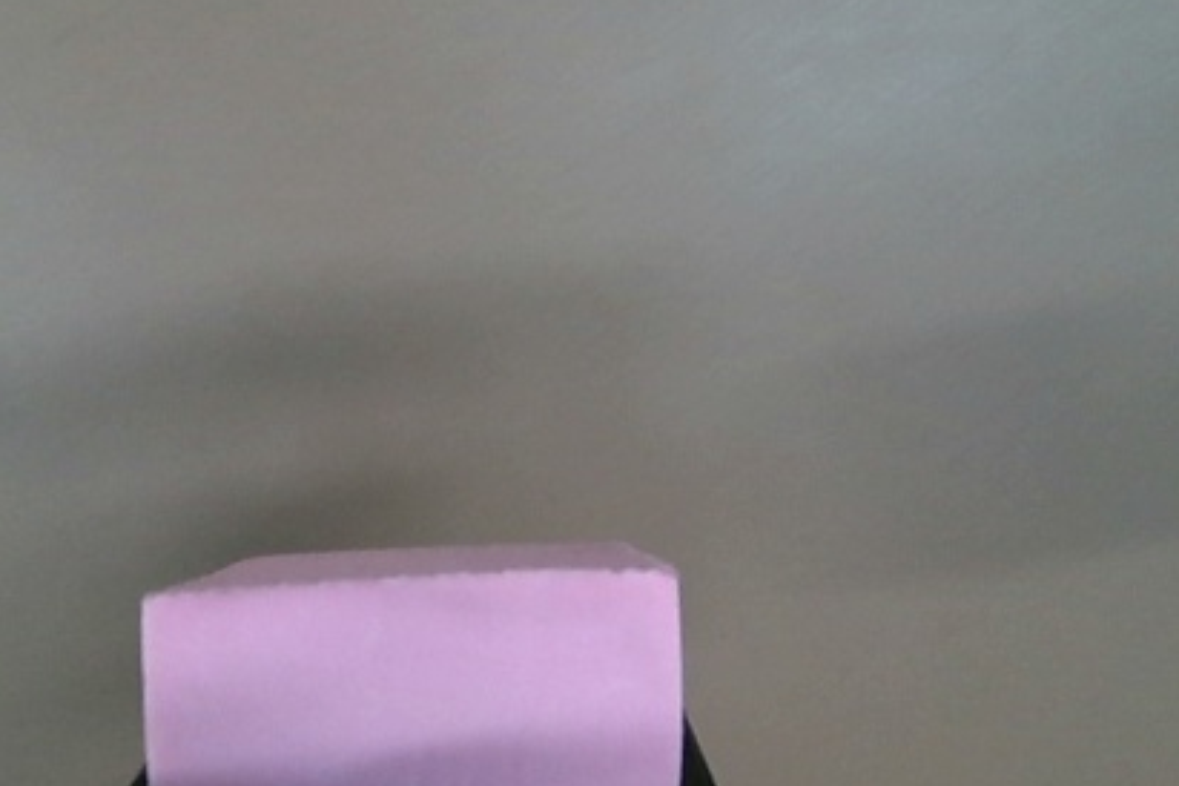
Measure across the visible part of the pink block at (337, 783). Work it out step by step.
Physical span ≈ 5.7 cm
Opposite edges: (150, 783), (678, 783)
Span in pixels = 678 - 150 = 528 px
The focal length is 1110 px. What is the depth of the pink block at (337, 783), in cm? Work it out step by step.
Depth = focal length * physical span / span in pixels = 1110 * 5.7 / 528 = 12.0 cm
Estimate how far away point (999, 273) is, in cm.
30.7
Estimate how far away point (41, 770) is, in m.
0.34
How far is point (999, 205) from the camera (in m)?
0.30
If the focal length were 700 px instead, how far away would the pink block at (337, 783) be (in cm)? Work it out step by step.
Depth = focal length * physical span / span in pixels = 700 * 5.7 / 528 = 7.6 cm
